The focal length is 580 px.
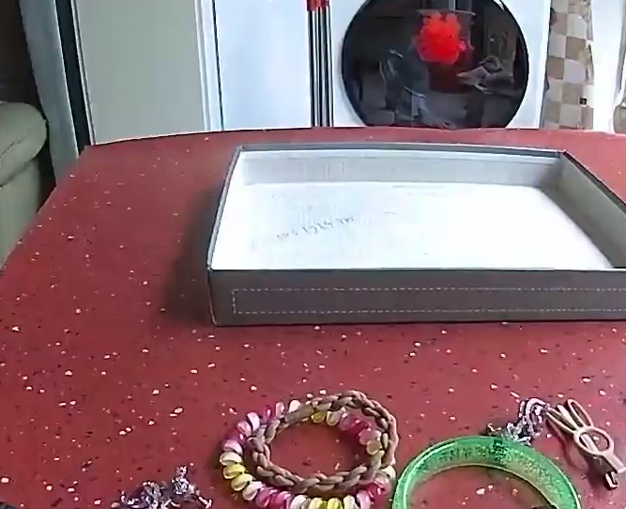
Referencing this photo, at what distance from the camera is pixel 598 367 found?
0.284 m

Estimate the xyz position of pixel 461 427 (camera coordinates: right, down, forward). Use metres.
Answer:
(0.068, 0.076, 0.247)

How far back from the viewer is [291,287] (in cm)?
30.3

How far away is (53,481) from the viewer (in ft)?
0.718

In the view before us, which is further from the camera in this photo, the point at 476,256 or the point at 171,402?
the point at 476,256

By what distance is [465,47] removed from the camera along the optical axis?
140.2 centimetres

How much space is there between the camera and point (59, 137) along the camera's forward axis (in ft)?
3.938

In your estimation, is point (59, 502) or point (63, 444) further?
point (63, 444)

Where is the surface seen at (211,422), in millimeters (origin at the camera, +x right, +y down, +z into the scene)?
(-46, 75, 251)

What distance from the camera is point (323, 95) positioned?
1.284 metres

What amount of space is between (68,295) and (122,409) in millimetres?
125

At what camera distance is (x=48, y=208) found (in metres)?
0.478

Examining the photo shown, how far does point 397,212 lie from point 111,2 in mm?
922

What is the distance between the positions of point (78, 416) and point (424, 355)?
0.177m

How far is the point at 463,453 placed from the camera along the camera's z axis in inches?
8.87

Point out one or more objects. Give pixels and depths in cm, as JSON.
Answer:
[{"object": "grey tray", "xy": [449, 300], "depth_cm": 31.0}, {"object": "silver charm", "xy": [159, 498], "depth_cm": 20.4}]

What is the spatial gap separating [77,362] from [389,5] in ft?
4.265

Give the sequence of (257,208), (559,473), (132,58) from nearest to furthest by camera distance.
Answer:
1. (559,473)
2. (257,208)
3. (132,58)
